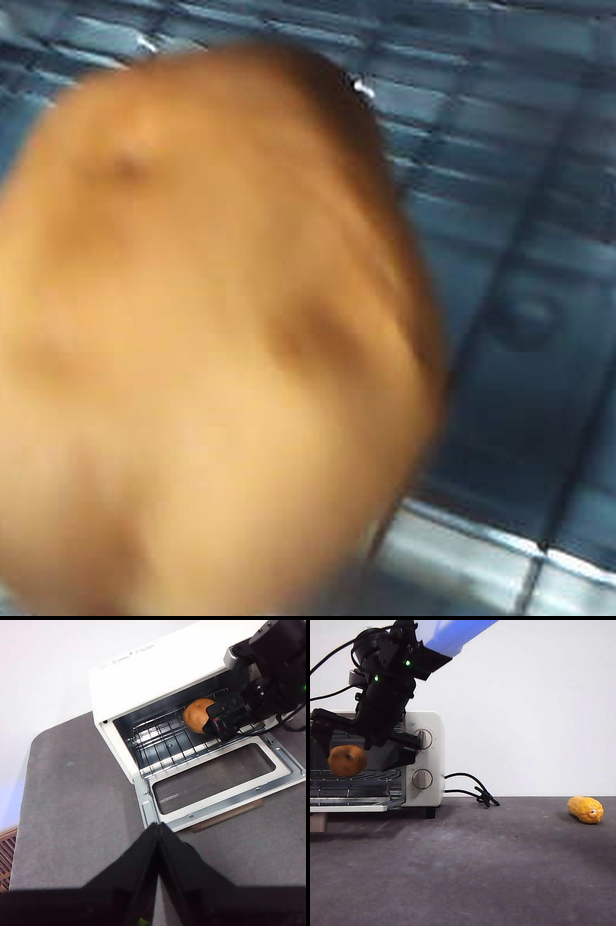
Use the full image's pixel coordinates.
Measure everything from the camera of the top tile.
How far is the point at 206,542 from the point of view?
4.81 inches

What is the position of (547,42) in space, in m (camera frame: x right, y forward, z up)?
(0.061, 0.273, 0.068)

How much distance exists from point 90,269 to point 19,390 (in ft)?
0.057

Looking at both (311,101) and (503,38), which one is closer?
(311,101)

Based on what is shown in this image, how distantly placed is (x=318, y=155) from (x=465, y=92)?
6.37 inches

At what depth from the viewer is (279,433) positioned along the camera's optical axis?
12.1 cm

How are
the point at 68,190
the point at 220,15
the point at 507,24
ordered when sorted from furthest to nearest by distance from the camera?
the point at 220,15 → the point at 507,24 → the point at 68,190

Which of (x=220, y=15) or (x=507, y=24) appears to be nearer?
(x=507, y=24)

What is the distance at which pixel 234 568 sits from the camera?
0.405ft

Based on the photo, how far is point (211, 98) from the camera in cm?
14.5

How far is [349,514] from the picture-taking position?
0.414ft

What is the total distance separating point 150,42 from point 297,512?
8.43 inches

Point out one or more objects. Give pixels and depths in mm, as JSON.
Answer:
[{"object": "round orange-brown potato", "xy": [192, 360], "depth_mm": 124}]

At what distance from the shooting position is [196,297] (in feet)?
0.417

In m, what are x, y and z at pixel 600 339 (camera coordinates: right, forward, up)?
(0.069, 0.249, -0.007)

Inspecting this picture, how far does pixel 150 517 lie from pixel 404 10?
19.3cm

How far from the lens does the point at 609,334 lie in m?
0.250

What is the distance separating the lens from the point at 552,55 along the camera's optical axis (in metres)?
0.275
